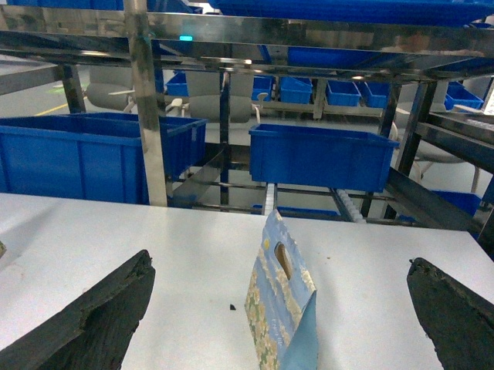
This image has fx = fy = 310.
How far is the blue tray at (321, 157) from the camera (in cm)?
97.5
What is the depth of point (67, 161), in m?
0.690
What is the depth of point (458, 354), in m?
0.080
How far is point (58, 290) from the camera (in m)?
0.435
